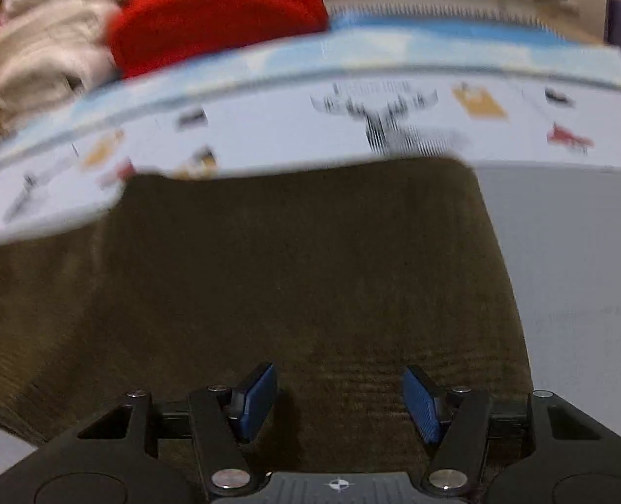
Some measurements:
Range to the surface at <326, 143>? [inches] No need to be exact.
approx. 17 in
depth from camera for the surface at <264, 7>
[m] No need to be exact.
approx. 0.74 m
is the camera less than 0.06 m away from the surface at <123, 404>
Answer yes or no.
no
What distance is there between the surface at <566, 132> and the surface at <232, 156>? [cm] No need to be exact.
approx. 46 cm
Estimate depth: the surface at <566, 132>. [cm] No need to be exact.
approx. 42 cm
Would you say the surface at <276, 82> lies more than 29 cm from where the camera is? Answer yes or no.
yes
